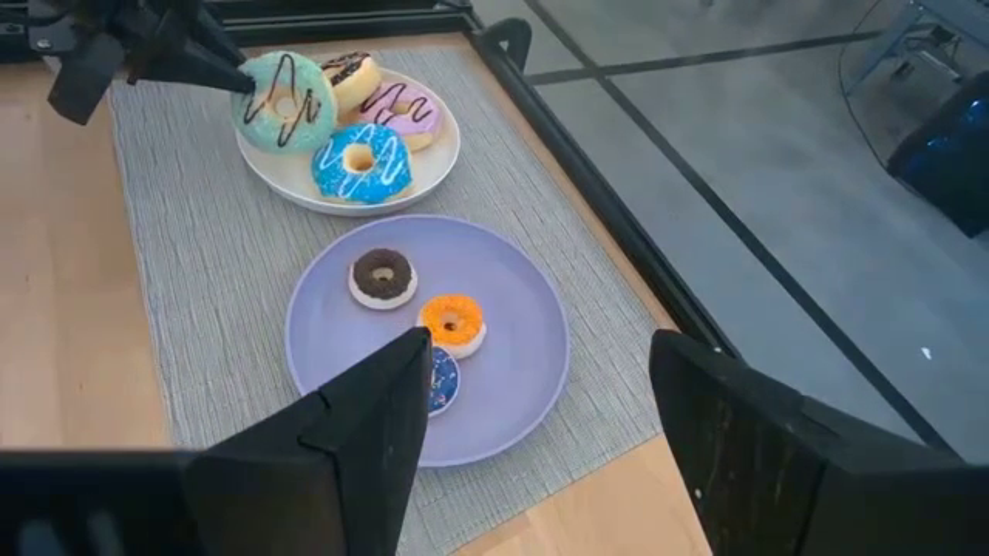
The forward offset of the sprinkled donut at 399,107 from the gripper's fingertips along the approach axis is 403 mm.
The arm's lateral step to align the jaws with the white plate at 283,170 is 188 mm to the left.
The fingertips would draw even with the white plate at 283,170 after a forward move of 331 mm.
The lateral and vertical move bringing the gripper in line with the sprinkled donut at 399,107 is 100 mm to the left and 41 mm up.
For the fingertips to be even with the blue donut at 362,172, the arm must advance 320 mm.
To grasp the lilac plate at 469,263, the jaws have to slide left.
